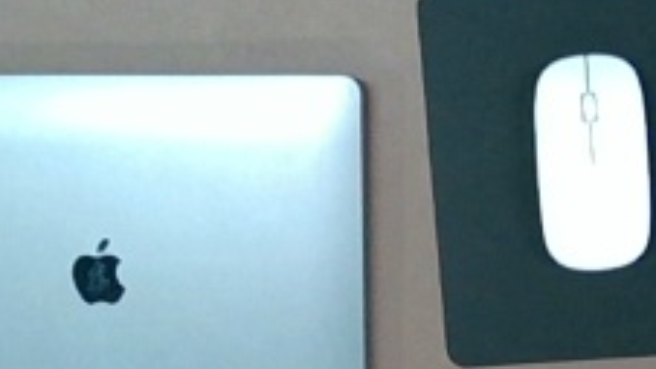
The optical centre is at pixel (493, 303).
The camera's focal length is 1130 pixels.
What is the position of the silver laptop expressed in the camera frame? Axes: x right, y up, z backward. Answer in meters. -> (-0.229, 0.024, -0.634)
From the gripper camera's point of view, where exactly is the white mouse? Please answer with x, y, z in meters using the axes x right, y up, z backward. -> (0.050, 0.104, -0.587)
